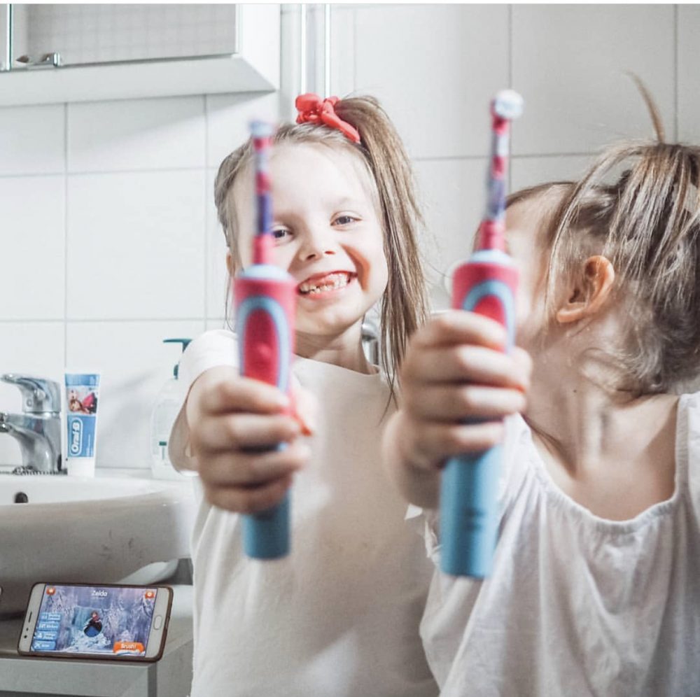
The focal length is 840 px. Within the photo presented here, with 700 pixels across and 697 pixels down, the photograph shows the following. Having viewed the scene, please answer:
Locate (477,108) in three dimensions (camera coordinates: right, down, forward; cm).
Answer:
(14, -27, 95)

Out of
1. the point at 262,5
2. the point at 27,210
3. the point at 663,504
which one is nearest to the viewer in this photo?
the point at 663,504

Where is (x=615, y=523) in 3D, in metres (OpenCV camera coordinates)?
(0.15, 0.10, 0.46)

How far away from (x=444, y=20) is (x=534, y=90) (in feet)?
0.44

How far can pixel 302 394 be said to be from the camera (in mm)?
202

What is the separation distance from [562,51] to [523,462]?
612 millimetres

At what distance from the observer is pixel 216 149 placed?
1012 mm

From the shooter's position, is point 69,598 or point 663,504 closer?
point 663,504

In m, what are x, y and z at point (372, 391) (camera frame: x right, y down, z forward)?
(0.01, 0.03, 0.49)

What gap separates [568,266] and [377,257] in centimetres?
9

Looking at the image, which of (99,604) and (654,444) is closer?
(654,444)

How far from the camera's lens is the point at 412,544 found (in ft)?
1.64

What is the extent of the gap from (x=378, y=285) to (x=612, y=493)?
0.19 m

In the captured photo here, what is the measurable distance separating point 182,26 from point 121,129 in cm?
18

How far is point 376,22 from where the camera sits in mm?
969

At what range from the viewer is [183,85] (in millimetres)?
977

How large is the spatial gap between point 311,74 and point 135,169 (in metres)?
0.25

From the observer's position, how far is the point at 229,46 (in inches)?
35.0

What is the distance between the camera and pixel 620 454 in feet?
1.61

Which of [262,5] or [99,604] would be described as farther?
[262,5]

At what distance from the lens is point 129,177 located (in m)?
1.04

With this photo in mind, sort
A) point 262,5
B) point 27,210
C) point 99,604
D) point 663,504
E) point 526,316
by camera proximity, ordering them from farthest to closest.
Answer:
point 27,210
point 262,5
point 99,604
point 663,504
point 526,316

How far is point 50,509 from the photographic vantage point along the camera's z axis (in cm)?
66
